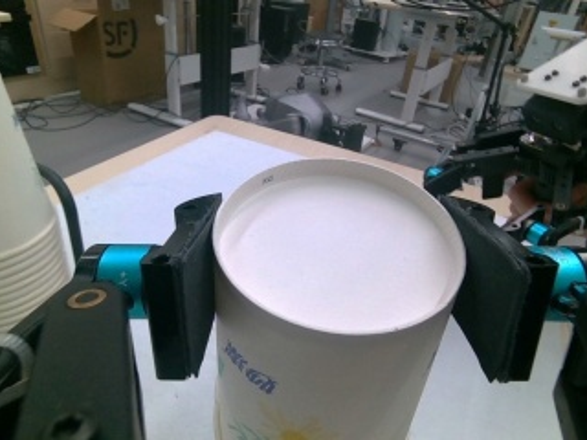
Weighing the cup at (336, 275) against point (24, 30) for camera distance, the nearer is the cup at (336, 275).
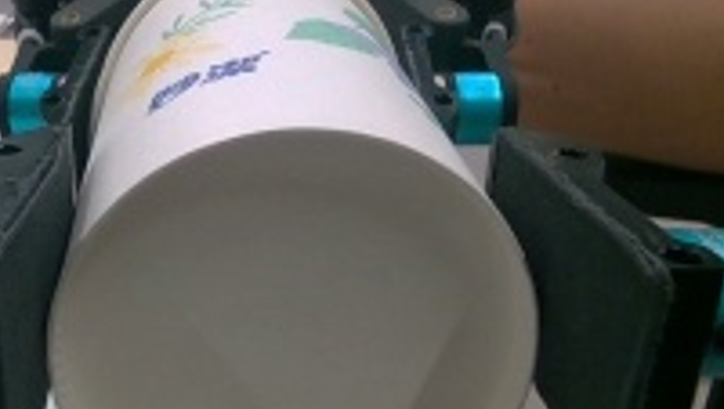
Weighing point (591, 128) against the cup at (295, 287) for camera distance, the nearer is the cup at (295, 287).
